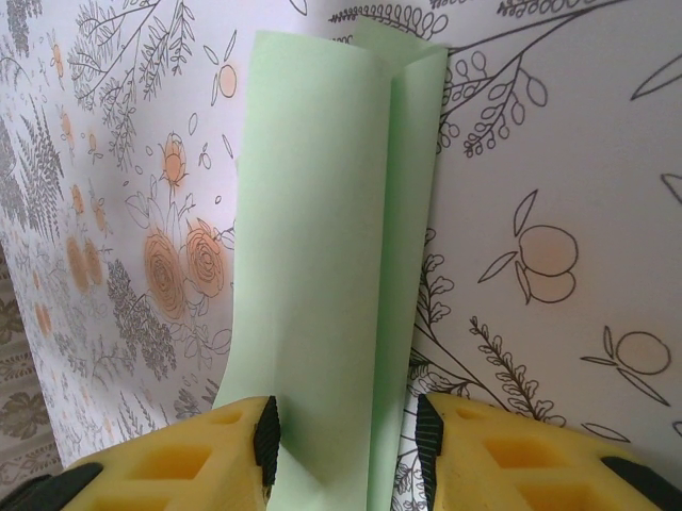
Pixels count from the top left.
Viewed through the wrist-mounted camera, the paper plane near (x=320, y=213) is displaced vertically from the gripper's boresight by five centimetres up.
